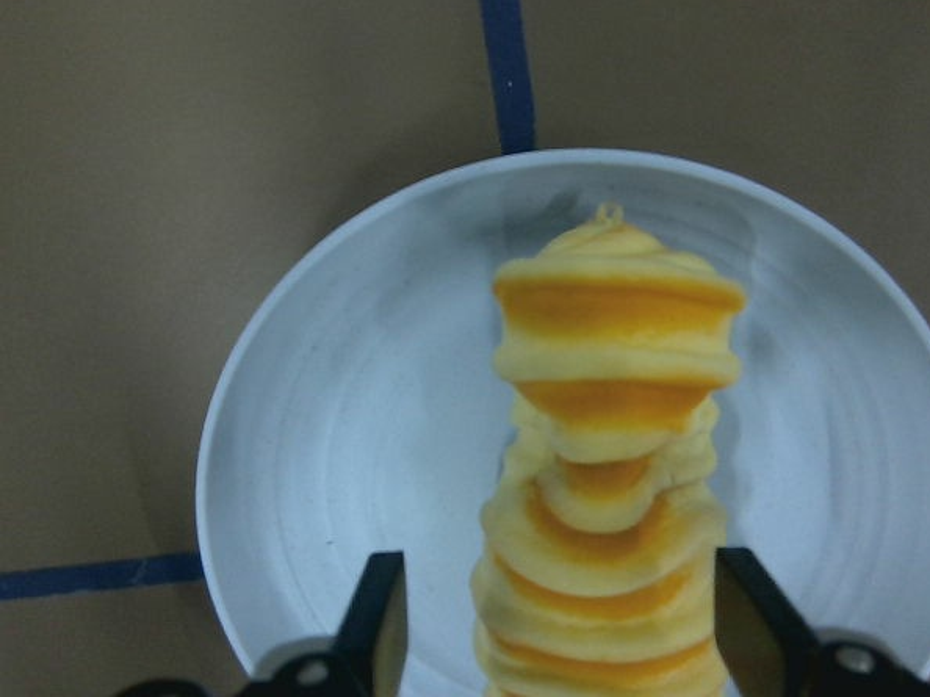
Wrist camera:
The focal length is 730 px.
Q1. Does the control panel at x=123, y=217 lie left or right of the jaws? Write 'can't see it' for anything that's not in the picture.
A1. can't see it

